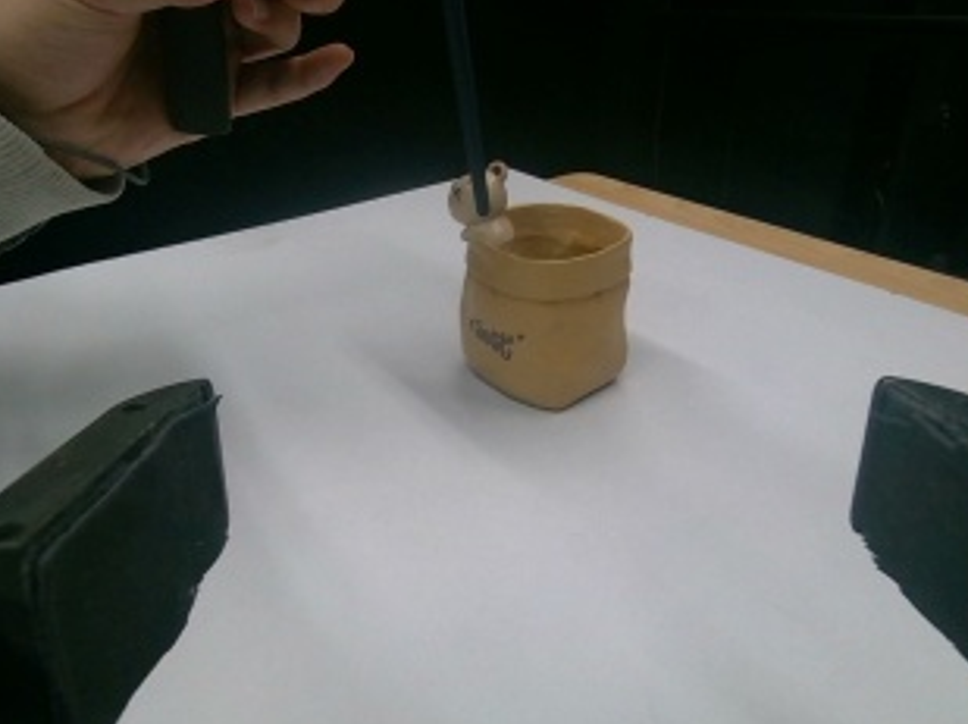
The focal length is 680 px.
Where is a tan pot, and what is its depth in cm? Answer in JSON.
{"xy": [546, 280], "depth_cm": 28.9}
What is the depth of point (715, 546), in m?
0.245
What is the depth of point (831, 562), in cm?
23.6
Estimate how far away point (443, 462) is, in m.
0.295
